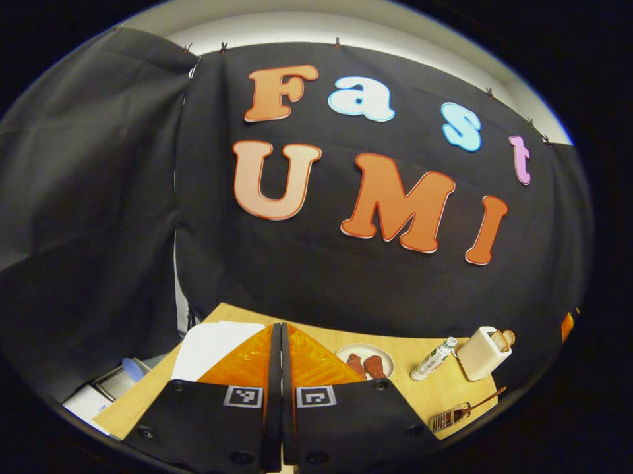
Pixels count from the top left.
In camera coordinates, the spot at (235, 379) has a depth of 7.2 centimetres.
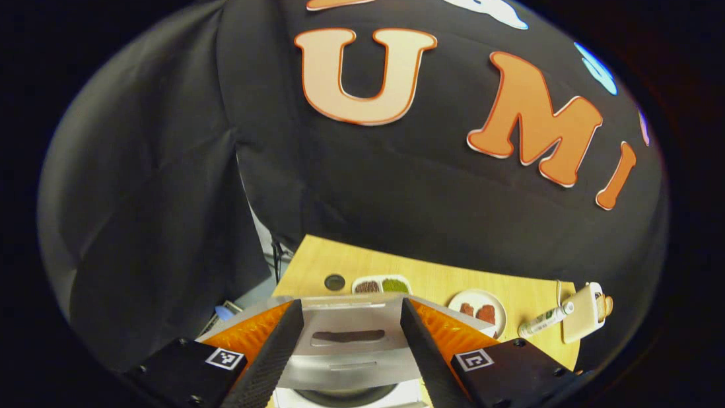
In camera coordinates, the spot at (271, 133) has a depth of 57.7 centimetres.
